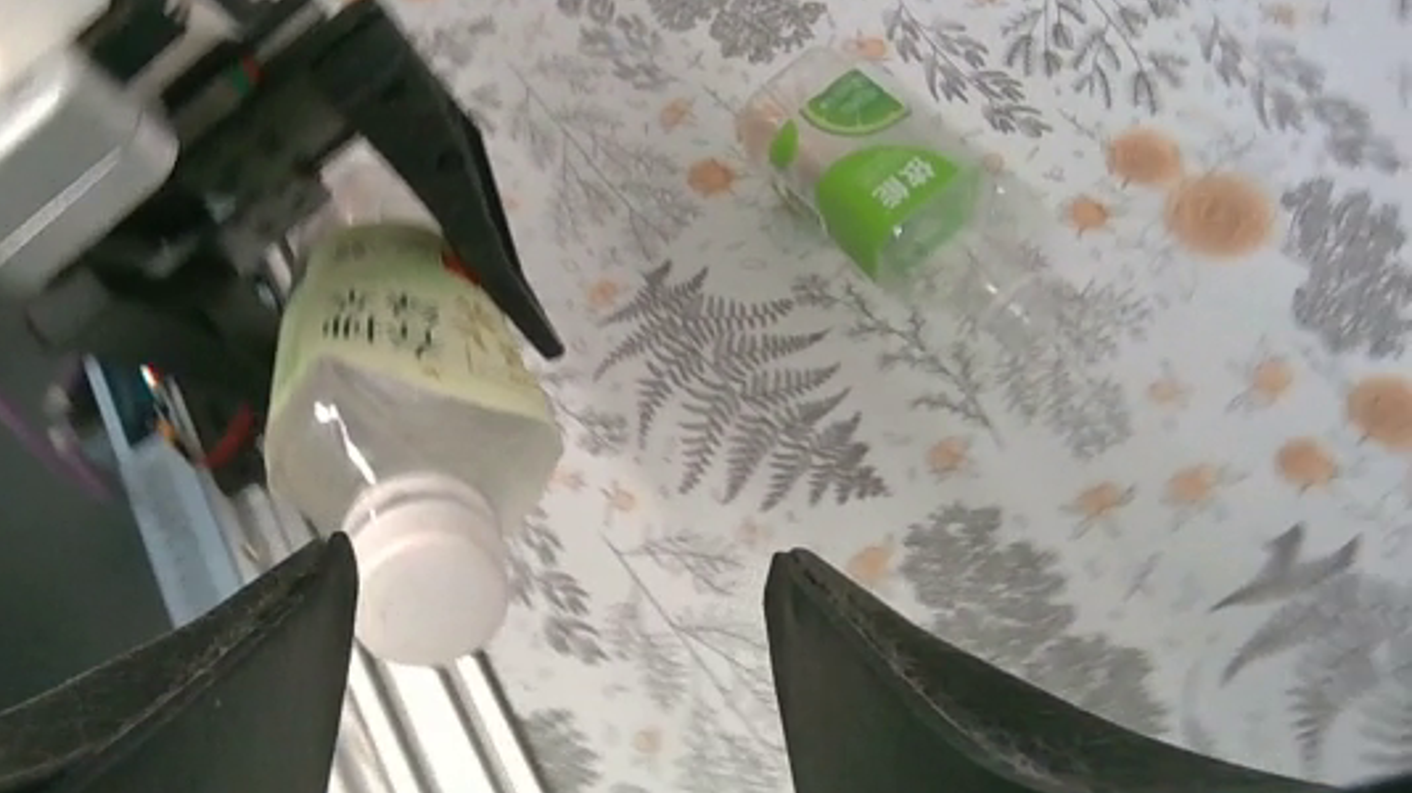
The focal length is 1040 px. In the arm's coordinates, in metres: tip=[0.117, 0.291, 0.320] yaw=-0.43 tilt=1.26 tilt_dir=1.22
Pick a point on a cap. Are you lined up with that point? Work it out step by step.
Cap: pixel (429, 569)
Where the gripper would land if it went straight down: (738, 752)
Offset right in the image ≈ -0.030 m
Offset up in the image ≈ 0.008 m
Image right, in the arm's axes = (cos(yaw), sin(yaw)) = (cos(-0.43), sin(-0.43)) = (0.909, -0.417)
Image up, in the arm's axes = (-sin(yaw), cos(yaw)) = (0.417, 0.909)
Move = offset right · image right + offset up · image up = -0.030 · (0.909, -0.417) + 0.008 · (0.417, 0.909) = (-0.024, 0.020) m
Goal = tip + move = (0.117, 0.291) + (-0.024, 0.020) = (0.093, 0.311) m
Distance to move = √((-0.024)² + 0.020²) = 0.031 m
Lined up (within 0.02 m)? 0.031 ≥ 0.02, so no
